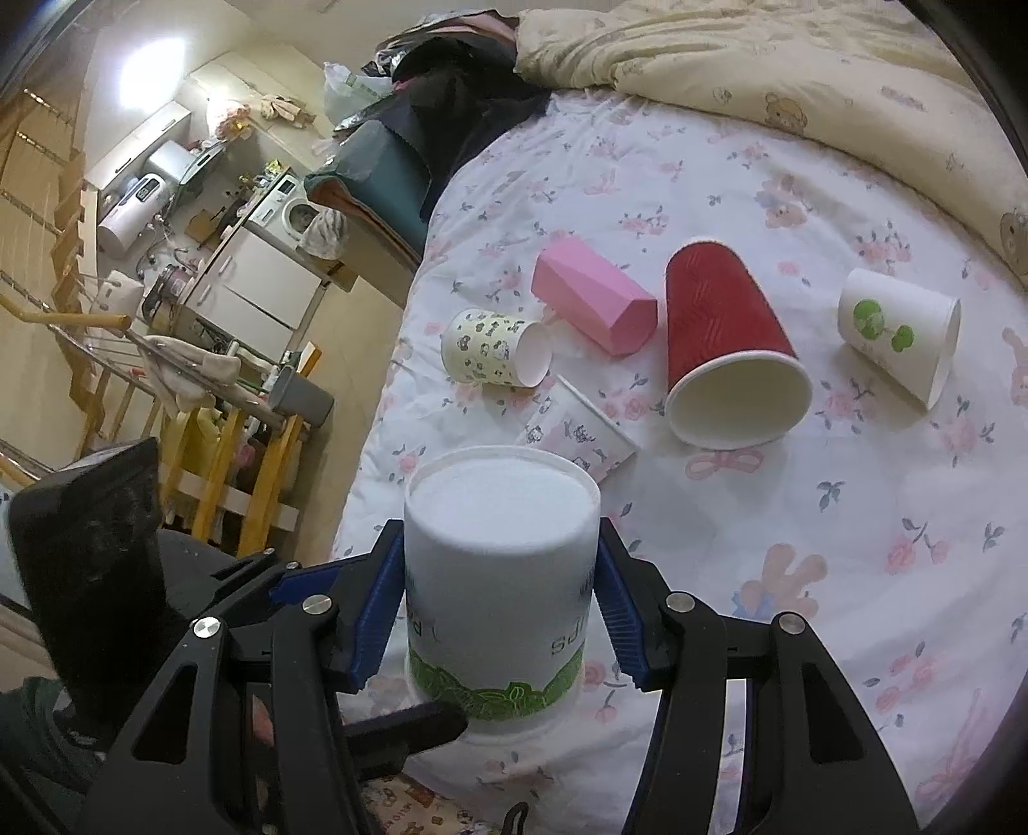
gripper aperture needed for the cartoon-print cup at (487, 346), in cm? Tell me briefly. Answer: Looks like 5.5 cm.
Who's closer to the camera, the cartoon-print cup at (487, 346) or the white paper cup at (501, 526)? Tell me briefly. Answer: Going with the white paper cup.
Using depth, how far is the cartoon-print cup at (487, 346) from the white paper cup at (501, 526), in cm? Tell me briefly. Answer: 22.8 cm or so.
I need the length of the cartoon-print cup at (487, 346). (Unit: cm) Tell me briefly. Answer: Best guess, 9.1 cm.
